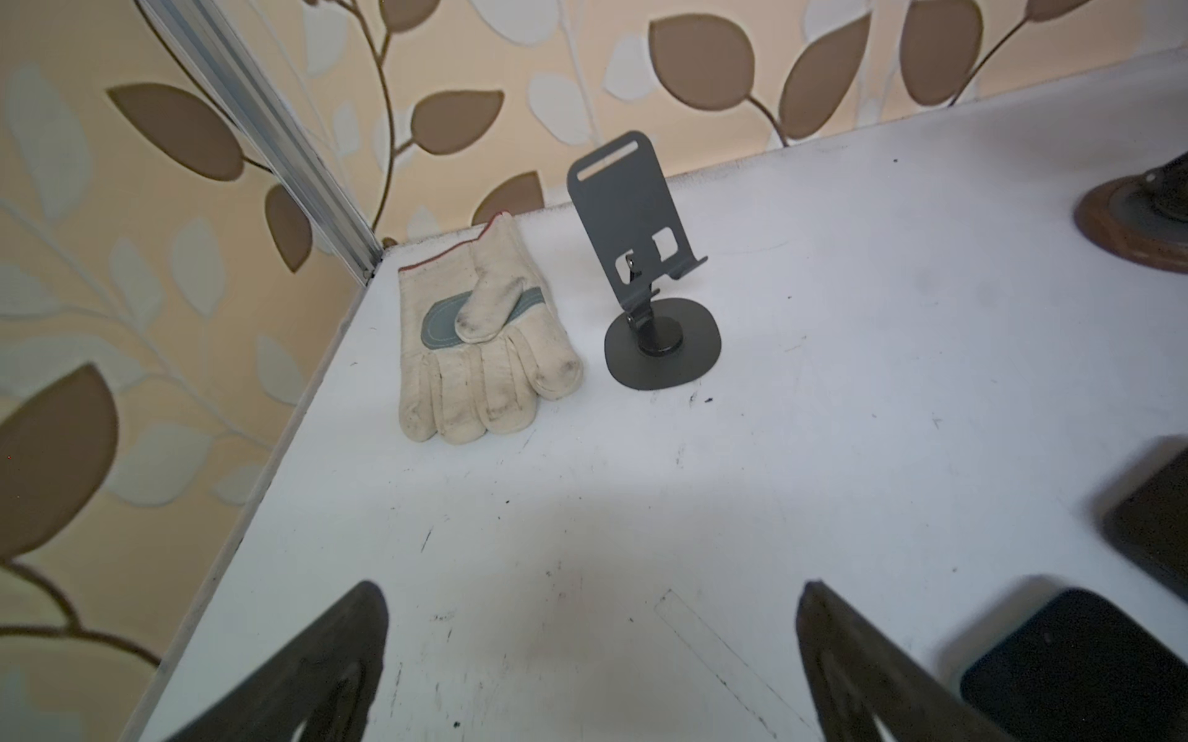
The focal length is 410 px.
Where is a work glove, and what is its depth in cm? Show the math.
Pixel: (479, 345)
Edges: (400, 374), (553, 303)
Span in the image = √((553 − 400)² + (374 − 303)²) = 169 px
Real span ≈ 13.2 cm
Depth = focal length × real span / span in the image = 410 × 13.2 / 169 = 32.0 cm
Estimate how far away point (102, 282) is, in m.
0.28
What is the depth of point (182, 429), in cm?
32.1
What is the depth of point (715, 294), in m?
0.32
